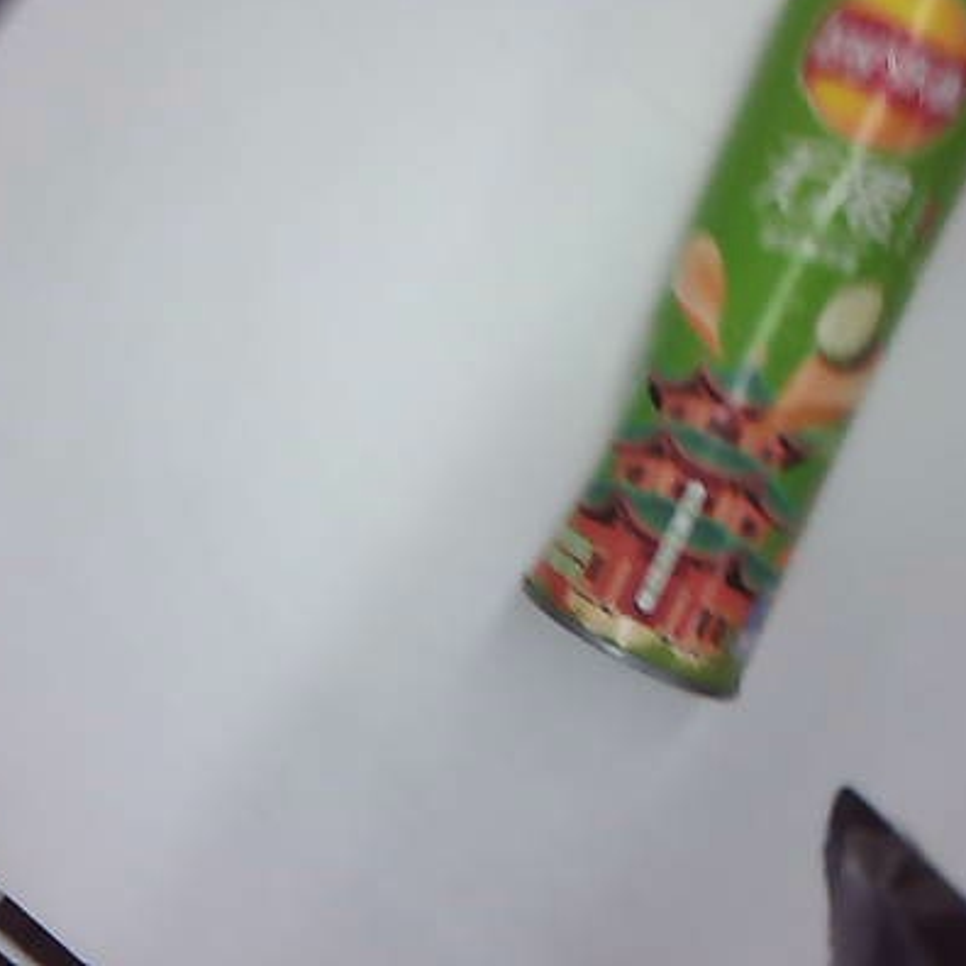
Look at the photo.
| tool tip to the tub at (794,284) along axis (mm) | 195 |
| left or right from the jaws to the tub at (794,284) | right |
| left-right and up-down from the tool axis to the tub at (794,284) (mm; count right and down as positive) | [83, 35] |
